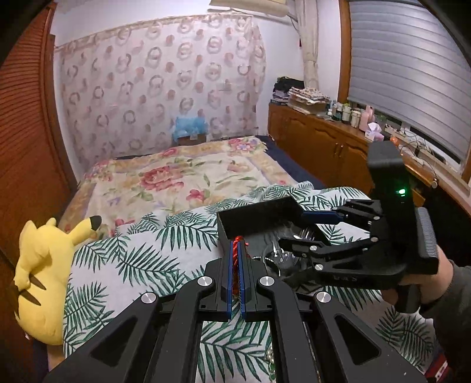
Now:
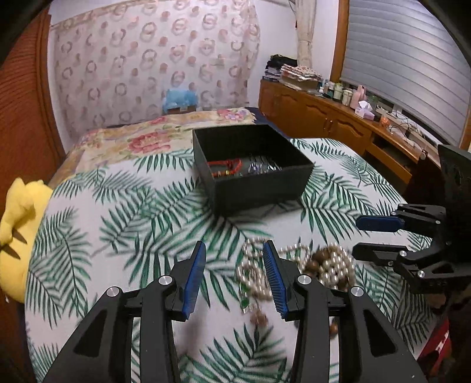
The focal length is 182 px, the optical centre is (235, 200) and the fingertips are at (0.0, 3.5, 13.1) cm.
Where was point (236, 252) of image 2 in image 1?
[266, 336]
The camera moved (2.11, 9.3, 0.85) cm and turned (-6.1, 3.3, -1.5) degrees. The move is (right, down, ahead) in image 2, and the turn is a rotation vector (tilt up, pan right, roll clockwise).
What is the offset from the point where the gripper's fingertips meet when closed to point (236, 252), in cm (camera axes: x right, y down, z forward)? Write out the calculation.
Same point in image 1: (266, 336)
Lens distortion: too large to triangulate
Estimated depth ≈ 18.1 cm
Right of the camera ≈ 0.2 cm
Down from the camera ≈ 5.3 cm
From the fingertips = (right, down, depth) - fingertips = (0.2, 5.3, 18.1) - (0.0, 3.5, 13.1) = (0.2, 1.8, 5.0) cm
Between the fingers? no
